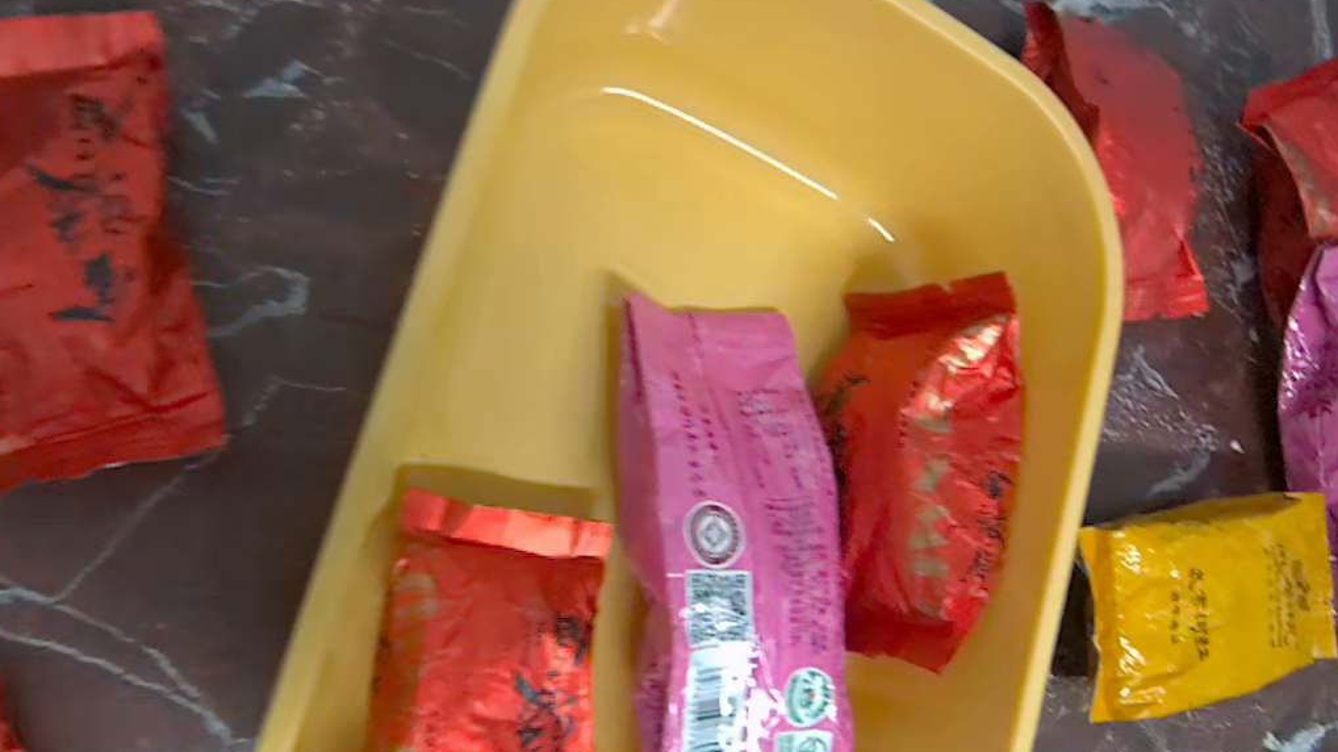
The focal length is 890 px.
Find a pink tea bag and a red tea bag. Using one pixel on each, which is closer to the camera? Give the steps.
Pink tea bag: pixel (731, 522), depth ≈ 21.4 cm
Red tea bag: pixel (74, 380), depth ≈ 17.8 cm
Depths: 17.8 < 21.4
Answer: red tea bag
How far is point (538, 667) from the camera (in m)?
0.202
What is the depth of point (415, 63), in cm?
23.6
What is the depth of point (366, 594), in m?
0.208
